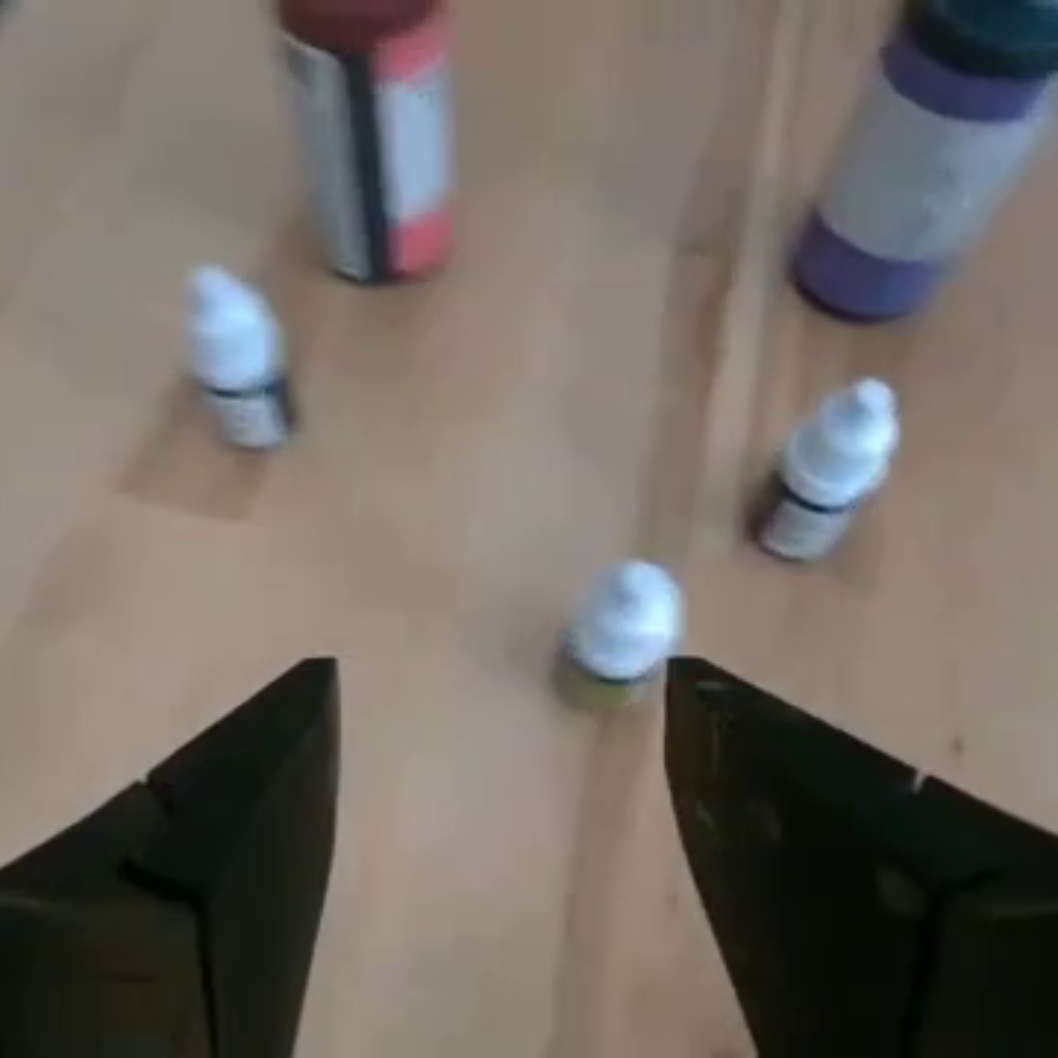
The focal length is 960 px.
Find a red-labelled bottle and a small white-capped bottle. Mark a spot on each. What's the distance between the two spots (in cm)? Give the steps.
Red-labelled bottle: at (368, 60), depth ≈ 17.8 cm
Small white-capped bottle: at (239, 368), depth ≈ 19.1 cm
Difference across the image ≈ 6.2 cm
Depth difference = 19.1 - 17.8 = 1.3 cm
Straight-line distance = √(difference across the image² + depth difference²) = √(6.2² + 1.3²) = 6.3 cm
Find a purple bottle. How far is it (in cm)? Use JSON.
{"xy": [983, 54], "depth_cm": 16.4}
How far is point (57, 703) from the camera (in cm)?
19.3
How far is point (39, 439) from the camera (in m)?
0.221
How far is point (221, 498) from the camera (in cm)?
21.3
